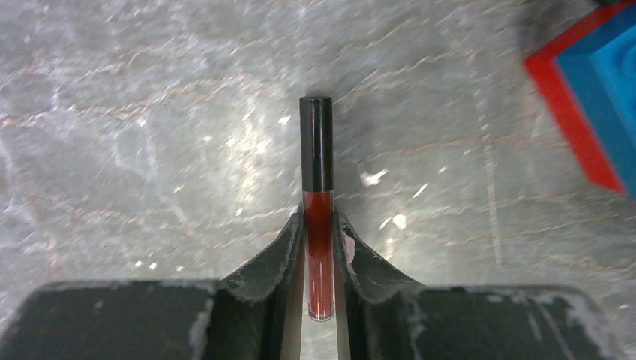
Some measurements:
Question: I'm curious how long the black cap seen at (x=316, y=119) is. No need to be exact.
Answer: 4 cm

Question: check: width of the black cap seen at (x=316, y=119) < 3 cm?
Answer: yes

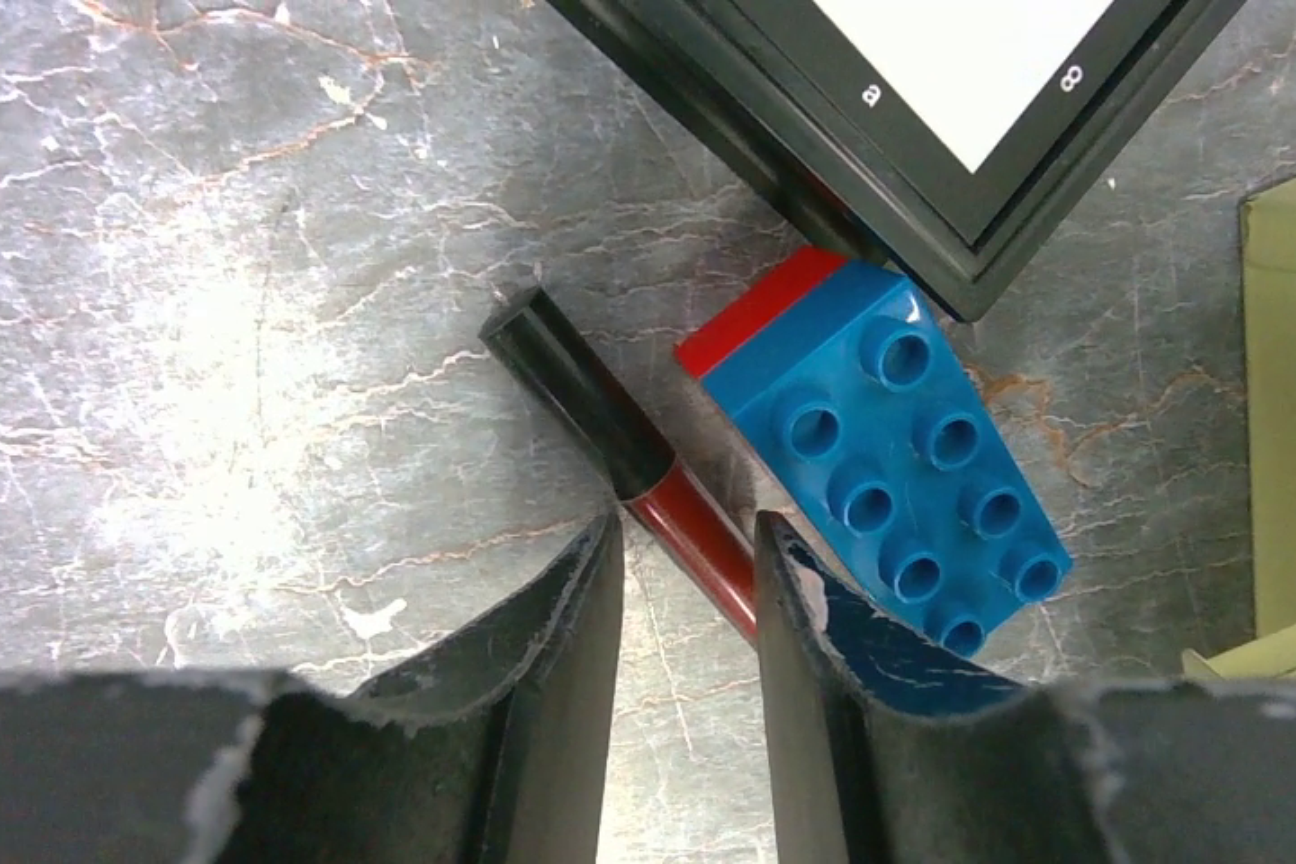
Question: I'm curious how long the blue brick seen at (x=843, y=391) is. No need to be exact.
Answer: 6 cm

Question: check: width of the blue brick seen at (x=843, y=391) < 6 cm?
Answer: yes

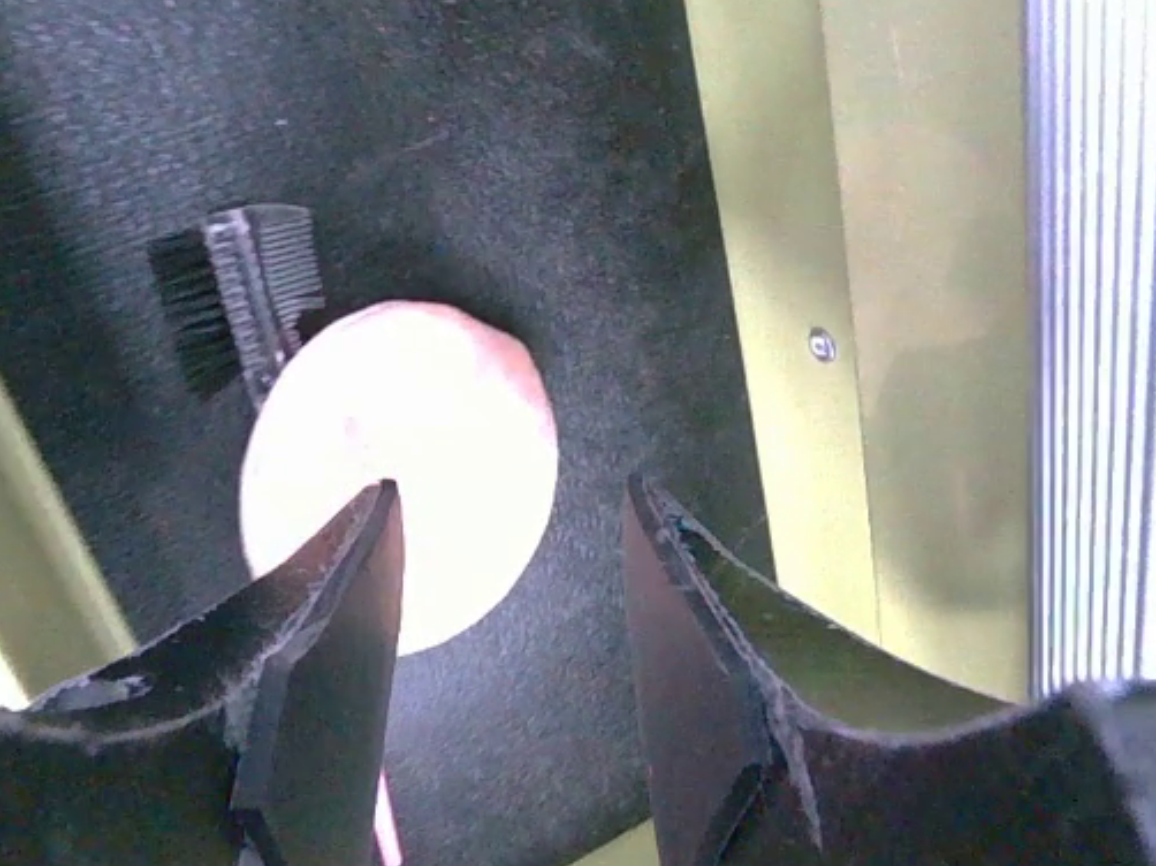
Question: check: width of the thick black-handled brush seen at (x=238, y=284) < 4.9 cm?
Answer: yes

